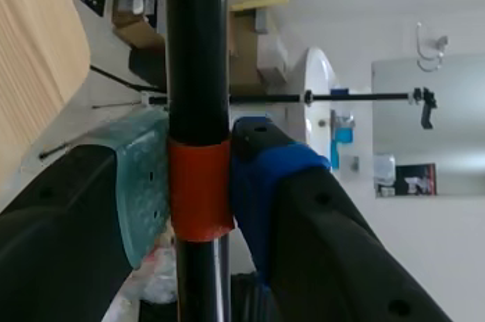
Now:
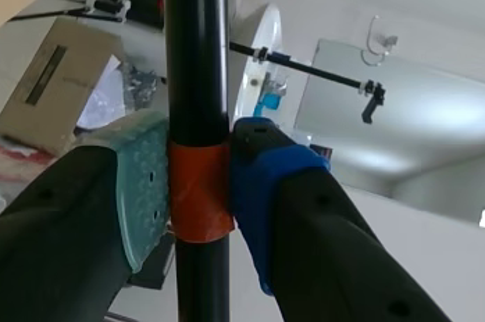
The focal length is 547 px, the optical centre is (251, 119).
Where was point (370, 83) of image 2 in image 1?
[417, 91]
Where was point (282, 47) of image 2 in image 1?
[339, 83]
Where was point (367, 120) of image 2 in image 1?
[427, 125]
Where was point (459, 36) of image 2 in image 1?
out of view
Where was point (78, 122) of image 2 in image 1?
hidden
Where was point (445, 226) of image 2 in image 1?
out of view
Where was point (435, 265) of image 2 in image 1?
out of view
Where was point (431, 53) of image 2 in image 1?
out of view
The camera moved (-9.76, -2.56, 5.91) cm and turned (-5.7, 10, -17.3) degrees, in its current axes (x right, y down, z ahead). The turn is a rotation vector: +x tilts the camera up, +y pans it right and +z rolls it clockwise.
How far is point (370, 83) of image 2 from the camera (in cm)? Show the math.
In image 1: (417, 91)
Lens distortion: small
Without the rotation = (417, 91) rotated by (5.7, -10, 17.3) degrees = (328, 74)
Shift in x = 328 − 370 = -42 px
Pixels from centre = 328 − 251 = 77 px
Depth = (focal length × move right − pixels from centre × move ahead) ÷ shift = (547 × (-9.76) − 77 × 5.91) ÷ (-42) = (-5338.72 − 455.07) ÷ (-42) = -5793.79 ÷ (-42) = 137.9 cm
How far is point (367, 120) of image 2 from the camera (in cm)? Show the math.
In image 1: (427, 125)
Lens distortion: small
Without the rotation = (427, 125) rotated by (5.7, -10, 17.3) degrees = (326, 108)
Shift in x = 326 − 367 = -41 px
Pixels from centre = 326 − 251 = 75 px
Depth = (focal length × move right − pixels from centre × move ahead) ÷ shift = (547 × (-9.76) − 75 × 5.91) ÷ (-41) = (-5338.72 − 443.25) ÷ (-41) = -5781.97 ÷ (-41) = 141.0 cm
